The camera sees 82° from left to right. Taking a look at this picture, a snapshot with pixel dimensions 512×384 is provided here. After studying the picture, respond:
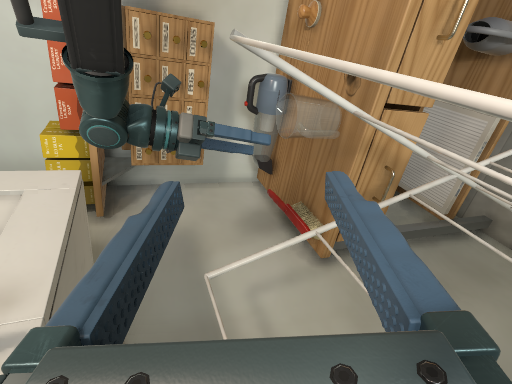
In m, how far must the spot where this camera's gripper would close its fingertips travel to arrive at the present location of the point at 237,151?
0.390

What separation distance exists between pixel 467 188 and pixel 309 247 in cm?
68.3

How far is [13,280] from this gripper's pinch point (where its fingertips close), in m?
0.310

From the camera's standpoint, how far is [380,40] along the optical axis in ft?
2.211

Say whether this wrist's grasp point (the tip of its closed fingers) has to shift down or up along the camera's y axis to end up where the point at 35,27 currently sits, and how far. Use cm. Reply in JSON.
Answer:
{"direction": "up", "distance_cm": 16.8}

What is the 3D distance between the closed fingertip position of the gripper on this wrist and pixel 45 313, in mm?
267

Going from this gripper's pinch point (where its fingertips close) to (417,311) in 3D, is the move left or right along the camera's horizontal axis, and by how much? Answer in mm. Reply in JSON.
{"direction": "right", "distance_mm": 43}

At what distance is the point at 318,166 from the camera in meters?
0.915

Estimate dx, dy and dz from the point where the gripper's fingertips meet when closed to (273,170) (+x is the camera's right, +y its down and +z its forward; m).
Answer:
(0.073, -0.086, 1.033)

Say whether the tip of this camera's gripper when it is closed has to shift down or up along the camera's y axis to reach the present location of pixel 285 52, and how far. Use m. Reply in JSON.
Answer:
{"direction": "up", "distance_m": 0.118}

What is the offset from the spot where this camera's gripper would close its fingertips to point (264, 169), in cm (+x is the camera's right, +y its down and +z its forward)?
(3.6, -8.8, 100.9)

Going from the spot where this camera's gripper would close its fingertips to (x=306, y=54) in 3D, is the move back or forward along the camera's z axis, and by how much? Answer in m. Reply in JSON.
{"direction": "forward", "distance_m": 0.057}

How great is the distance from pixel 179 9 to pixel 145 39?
20.4 cm

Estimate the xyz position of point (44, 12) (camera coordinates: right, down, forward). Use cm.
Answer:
(-47.7, -40.5, 66.5)

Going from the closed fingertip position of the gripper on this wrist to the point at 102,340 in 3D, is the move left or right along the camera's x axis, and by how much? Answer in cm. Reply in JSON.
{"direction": "left", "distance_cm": 4.1}

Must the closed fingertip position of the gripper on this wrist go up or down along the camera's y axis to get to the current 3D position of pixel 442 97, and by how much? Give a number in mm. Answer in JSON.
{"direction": "up", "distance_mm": 40}

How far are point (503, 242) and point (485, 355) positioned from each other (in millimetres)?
1532

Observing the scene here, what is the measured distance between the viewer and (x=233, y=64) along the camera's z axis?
3.550ft

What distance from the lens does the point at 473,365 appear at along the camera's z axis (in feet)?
0.205

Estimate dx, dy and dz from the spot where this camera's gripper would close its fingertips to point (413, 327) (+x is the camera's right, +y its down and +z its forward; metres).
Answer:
(0.041, 0.035, -0.094)
